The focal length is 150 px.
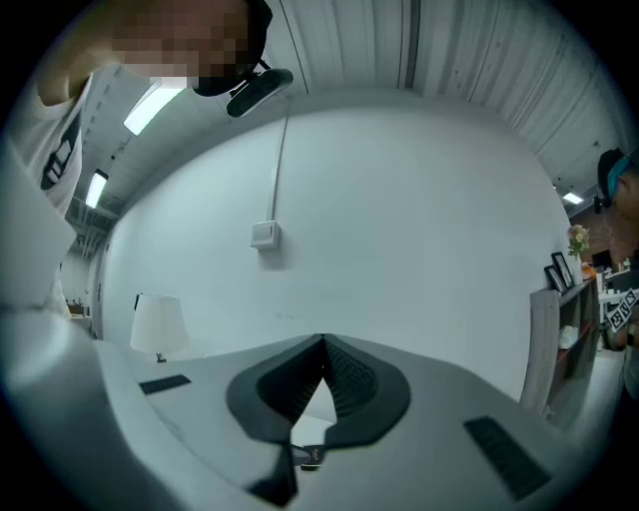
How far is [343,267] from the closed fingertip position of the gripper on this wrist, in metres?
0.339

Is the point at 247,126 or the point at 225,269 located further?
the point at 247,126

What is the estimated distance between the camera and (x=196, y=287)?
51.9 cm

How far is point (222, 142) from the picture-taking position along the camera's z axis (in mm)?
785

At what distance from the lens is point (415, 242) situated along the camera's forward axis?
42.0 cm

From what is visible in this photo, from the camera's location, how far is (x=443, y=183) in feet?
1.474

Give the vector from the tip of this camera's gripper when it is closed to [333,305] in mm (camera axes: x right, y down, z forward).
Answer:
(40, 83, 310)

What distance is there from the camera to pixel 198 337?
1.524 ft

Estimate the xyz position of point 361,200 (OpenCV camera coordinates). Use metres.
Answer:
(0.134, -0.196, 0.481)

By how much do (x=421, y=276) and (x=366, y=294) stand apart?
17.3 cm

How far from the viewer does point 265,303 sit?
17.77 inches

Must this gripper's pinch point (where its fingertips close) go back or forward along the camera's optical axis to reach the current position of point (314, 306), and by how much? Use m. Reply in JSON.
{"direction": "forward", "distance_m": 0.318}

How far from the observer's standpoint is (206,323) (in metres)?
0.472

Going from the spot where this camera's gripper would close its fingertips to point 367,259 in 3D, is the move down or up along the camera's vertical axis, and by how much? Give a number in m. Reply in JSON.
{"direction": "up", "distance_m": 0.048}

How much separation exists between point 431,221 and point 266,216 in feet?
1.900

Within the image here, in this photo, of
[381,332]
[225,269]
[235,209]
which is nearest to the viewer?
[381,332]

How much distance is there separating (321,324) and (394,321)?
0.205 metres

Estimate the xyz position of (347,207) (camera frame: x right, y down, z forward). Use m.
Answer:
(0.085, -0.170, 0.482)

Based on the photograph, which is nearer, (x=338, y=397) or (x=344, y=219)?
(x=338, y=397)

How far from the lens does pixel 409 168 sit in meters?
0.486

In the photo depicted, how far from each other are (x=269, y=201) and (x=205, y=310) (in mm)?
498

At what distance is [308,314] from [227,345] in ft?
1.081

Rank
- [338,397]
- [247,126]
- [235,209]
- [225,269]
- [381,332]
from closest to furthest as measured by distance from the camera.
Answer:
[338,397], [381,332], [225,269], [235,209], [247,126]

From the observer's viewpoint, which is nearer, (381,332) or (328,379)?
(328,379)

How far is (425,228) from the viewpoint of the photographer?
424 mm

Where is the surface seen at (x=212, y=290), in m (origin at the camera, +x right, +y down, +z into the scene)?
(-0.424, 0.126, 0.499)

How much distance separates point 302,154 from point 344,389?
749 millimetres
